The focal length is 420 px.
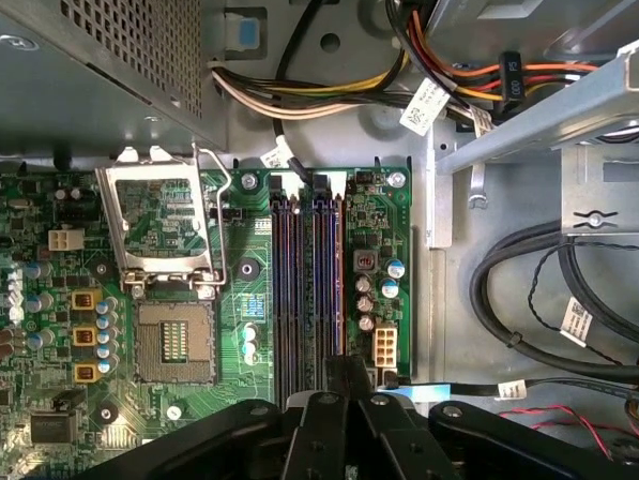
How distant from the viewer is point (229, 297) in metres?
0.21

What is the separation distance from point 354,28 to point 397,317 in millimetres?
147

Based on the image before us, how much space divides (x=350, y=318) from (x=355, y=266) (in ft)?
0.08

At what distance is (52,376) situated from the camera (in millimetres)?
217

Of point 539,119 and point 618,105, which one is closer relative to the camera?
point 618,105

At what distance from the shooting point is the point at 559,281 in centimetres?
22.1

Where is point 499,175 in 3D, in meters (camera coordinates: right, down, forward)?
(0.093, -0.033, 0.218)

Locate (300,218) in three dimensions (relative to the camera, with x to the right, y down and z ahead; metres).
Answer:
(-0.009, -0.011, 0.204)

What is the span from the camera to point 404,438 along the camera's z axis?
0.300 feet

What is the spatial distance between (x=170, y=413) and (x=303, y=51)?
0.643 feet

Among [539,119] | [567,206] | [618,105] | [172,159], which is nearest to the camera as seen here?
[618,105]

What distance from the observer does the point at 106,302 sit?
20.8 cm

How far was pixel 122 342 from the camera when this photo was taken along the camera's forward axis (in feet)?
0.70

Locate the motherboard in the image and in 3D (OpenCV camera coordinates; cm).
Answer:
[241,267], at (-3.9, 1.4, 21.1)

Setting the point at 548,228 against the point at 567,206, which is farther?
the point at 548,228

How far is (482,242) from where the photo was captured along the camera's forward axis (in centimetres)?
22.1

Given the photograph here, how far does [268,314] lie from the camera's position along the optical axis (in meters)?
0.21

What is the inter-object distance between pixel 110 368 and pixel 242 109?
0.483 feet
